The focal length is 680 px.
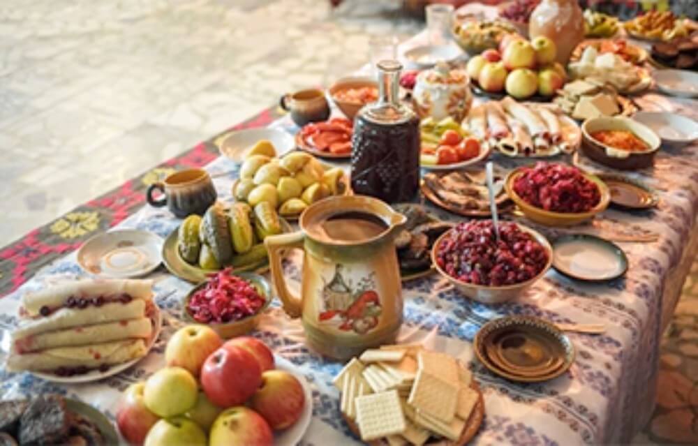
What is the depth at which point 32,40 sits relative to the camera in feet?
15.3

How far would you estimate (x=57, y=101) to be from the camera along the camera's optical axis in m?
3.76

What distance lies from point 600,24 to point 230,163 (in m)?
1.44

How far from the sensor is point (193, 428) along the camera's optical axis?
800 millimetres

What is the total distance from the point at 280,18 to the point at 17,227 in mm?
3026

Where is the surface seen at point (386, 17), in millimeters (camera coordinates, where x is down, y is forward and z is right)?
(-1508, 4988, 275)

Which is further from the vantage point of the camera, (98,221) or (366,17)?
(366,17)

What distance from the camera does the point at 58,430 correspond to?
789mm

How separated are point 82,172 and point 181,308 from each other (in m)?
2.16

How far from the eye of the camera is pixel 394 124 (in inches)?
50.1

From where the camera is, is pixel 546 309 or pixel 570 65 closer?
pixel 546 309

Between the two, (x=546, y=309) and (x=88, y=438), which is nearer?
(x=88, y=438)

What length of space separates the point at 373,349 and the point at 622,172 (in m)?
0.85

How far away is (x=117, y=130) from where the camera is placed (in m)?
3.42

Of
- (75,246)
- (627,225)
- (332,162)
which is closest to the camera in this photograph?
(627,225)

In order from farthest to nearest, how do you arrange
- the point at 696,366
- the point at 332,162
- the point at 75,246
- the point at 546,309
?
the point at 75,246, the point at 696,366, the point at 332,162, the point at 546,309

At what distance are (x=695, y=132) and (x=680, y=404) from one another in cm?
72

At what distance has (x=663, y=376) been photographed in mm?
1901

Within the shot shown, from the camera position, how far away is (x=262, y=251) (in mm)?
1210

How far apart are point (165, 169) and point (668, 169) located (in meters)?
2.13

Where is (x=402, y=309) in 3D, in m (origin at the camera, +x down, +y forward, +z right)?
(0.13, 1.01, 0.08)

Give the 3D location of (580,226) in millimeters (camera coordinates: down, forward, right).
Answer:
(7, 1329, 453)

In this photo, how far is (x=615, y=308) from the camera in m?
1.11
